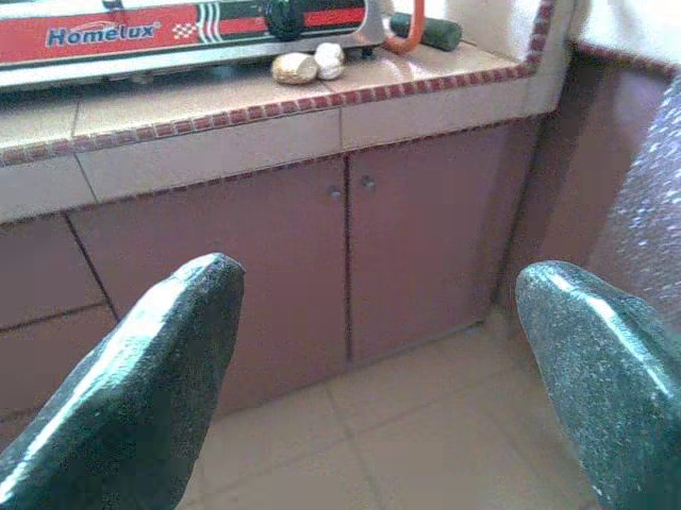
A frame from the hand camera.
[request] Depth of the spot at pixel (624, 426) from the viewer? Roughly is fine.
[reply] 7 centimetres.
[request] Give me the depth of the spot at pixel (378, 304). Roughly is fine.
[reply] 86 centimetres.
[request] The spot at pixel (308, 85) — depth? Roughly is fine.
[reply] 54 centimetres.
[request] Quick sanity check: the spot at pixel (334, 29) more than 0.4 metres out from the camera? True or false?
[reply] True.
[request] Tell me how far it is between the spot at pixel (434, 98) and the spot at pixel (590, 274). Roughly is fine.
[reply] 53 centimetres.
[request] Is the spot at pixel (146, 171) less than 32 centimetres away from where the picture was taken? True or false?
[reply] False.
